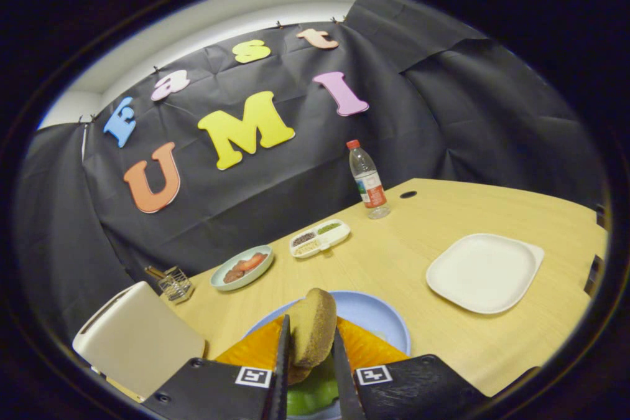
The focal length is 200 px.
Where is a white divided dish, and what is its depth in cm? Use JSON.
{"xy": [320, 237], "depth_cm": 53.4}
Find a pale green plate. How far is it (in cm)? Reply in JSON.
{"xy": [242, 268], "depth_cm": 52.4}
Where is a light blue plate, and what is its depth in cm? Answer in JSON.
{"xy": [372, 314], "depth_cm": 20.3}
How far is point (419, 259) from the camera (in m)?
0.286
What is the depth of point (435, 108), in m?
0.684
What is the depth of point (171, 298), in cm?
47.0
